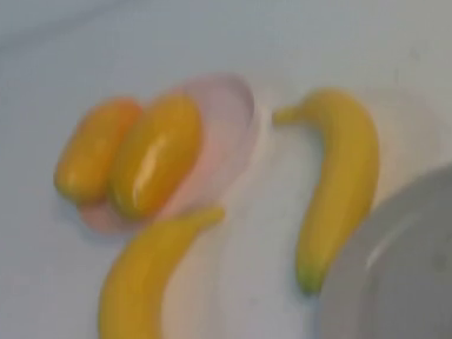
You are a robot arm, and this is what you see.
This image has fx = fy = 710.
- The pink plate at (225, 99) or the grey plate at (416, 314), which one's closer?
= grey plate
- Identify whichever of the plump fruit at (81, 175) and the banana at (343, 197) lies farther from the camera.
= plump fruit
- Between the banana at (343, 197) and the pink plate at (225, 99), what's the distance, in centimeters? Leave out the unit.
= 19
